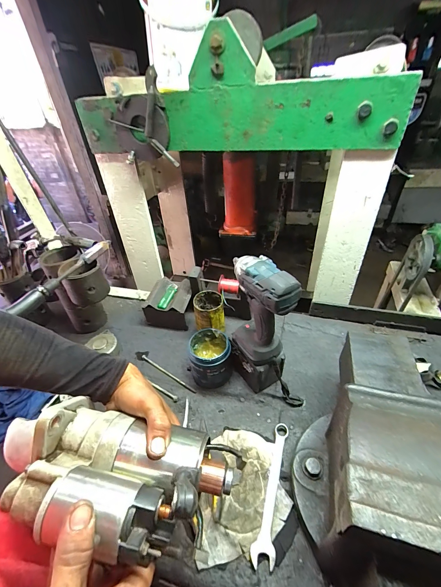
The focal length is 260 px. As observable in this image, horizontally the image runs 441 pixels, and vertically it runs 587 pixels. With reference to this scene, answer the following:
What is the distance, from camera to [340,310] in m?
0.71

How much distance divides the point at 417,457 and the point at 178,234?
1105 mm

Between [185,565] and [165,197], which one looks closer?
[185,565]

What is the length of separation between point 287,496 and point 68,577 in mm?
359

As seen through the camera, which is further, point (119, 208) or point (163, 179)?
point (163, 179)

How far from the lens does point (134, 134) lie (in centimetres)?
67.7

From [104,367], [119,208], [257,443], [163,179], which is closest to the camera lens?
[104,367]

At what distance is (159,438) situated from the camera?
10.49 inches

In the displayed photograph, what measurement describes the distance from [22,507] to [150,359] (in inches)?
17.63

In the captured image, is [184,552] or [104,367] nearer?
[104,367]

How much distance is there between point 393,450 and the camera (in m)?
0.24

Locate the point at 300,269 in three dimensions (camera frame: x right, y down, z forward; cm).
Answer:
(77.7, -22.9, 259.0)

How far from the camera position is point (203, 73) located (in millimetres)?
555

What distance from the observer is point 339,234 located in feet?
2.32

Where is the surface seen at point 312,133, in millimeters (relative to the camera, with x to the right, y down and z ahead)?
(198, -343, 574)

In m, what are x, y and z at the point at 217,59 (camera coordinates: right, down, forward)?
(-0.007, -0.458, 0.524)

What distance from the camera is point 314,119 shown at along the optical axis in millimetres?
558

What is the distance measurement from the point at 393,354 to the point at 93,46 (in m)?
2.37

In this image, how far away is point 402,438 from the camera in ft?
0.84

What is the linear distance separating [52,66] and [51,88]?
16.4 centimetres

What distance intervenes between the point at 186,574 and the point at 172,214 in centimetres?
107.9

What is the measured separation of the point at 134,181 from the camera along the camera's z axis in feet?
2.54

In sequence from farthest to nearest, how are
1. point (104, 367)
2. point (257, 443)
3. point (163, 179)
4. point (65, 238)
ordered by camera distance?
point (163, 179) → point (65, 238) → point (257, 443) → point (104, 367)
